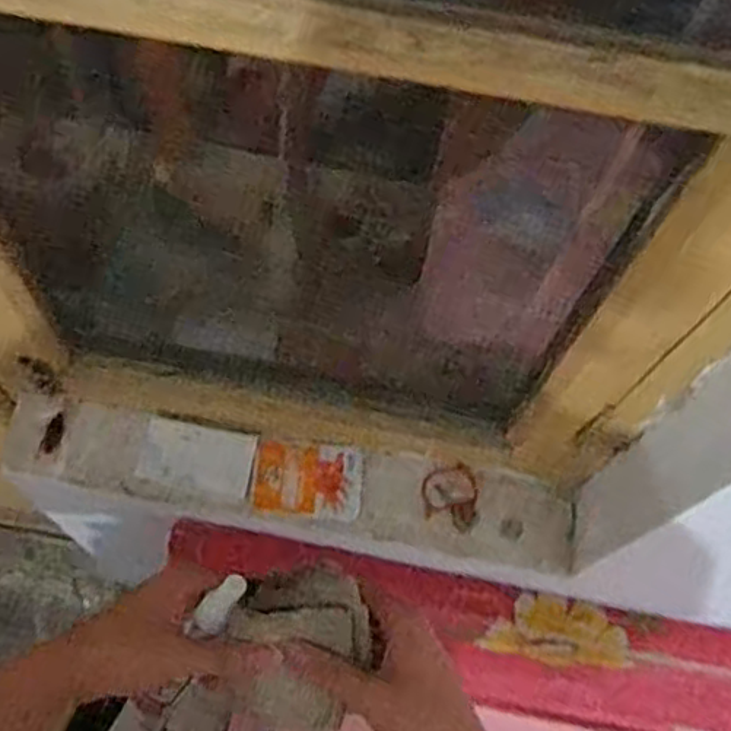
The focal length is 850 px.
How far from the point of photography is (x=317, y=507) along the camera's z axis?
74.7 centimetres

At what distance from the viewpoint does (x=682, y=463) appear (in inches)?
22.19

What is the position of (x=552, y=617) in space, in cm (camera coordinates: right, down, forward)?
(17.9, 24.3, 82.2)

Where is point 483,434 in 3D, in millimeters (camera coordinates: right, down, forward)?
(104, 60, 749)

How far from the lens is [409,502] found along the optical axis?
74.5 cm

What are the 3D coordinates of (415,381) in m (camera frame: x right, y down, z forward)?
(0.044, 0.014, 0.759)

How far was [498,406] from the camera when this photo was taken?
0.74 metres

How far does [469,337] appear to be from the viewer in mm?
749

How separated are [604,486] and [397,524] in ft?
0.60

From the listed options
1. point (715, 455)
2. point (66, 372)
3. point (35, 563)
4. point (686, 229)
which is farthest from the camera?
point (35, 563)

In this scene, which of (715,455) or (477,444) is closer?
(715,455)

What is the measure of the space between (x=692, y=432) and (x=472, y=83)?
31.2 cm

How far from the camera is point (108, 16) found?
0.33 meters

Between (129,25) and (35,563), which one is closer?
(129,25)

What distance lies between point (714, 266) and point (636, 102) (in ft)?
0.39

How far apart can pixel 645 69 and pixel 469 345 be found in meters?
0.43

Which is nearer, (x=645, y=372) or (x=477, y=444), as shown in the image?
(x=645, y=372)

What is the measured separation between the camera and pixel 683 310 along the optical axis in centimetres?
47.2

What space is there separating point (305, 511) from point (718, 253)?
1.444ft

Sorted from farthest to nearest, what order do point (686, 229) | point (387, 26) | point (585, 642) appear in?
point (585, 642)
point (686, 229)
point (387, 26)

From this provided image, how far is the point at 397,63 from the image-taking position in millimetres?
332

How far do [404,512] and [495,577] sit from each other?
0.332ft

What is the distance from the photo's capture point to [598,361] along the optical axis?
0.54 metres
